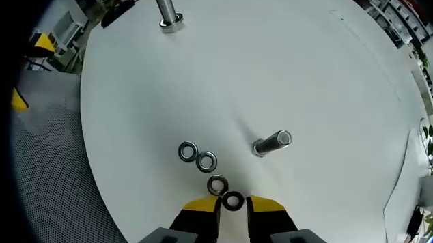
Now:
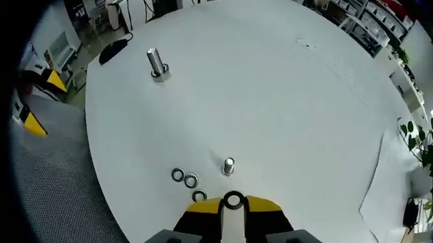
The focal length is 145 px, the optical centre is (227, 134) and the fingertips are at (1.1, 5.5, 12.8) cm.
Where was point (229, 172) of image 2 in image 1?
[262, 152]
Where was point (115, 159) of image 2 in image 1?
[107, 130]
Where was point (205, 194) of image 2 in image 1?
[225, 181]
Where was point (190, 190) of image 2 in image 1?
[204, 174]
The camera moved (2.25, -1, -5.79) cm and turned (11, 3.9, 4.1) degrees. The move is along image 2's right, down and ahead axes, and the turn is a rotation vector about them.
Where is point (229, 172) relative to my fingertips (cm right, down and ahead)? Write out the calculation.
Same point in image 1: (262, 152)
Lens distortion: small
Without the rotation = (262, 152) rotated by (-11, -3.9, -4.1) degrees = (255, 178)
Disparity in x = 255 − 229 = 26 px
Pixels from centre = 255 − 227 = 28 px
Depth = (focal length × move right − pixels from centre × move ahead) ÷ disparity = (145 × 2.25 − 28 × (-5.79)) ÷ 26 = (326.25 − (-162.12)) ÷ 26 = 488.37 ÷ 26 = 18.8 cm
Right of the camera ≈ 0.3 cm
Down from the camera ≈ 5.1 cm
From the fingertips = (right, down, depth) − fingertips = (0.3, 5.1, 18.8) − (1.1, 5.5, 12.8) = (-0.8, -0.4, 6.0) cm
If I closed now, would that point be between the fingertips? no
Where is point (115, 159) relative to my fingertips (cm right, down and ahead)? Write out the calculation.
Same point in image 1: (107, 130)
Lens distortion: noticeable, but triangulation still works here
Without the rotation = (107, 130) rotated by (-11, -3.9, -4.1) degrees = (88, 168)
Disparity in x = 88 − 115 = -27 px
Pixels from centre = 88 − 227 = -139 px
Depth = (focal length × move right − pixels from centre × move ahead) ÷ disparity = (145 × 2.25 − (-139) × (-5.79)) ÷ (-27) = (326.25 − 804.81) ÷ (-27) = -478.56 ÷ (-27) = 17.7 cm
Right of the camera ≈ -18.0 cm
Down from the camera ≈ 4.0 cm
From the fingertips = (right, down, depth) − fingertips = (-18.0, 4.0, 17.7) − (1.1, 5.5, 12.8) = (-19.1, -1.5, 4.9) cm
If I closed now, would that point be between the fingertips? no
